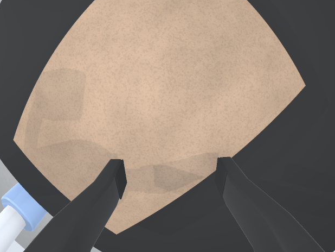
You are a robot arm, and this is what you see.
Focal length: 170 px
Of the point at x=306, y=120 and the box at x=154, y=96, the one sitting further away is the point at x=306, y=120.
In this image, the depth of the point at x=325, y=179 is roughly 0.164 metres.
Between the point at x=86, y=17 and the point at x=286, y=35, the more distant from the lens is the point at x=286, y=35.
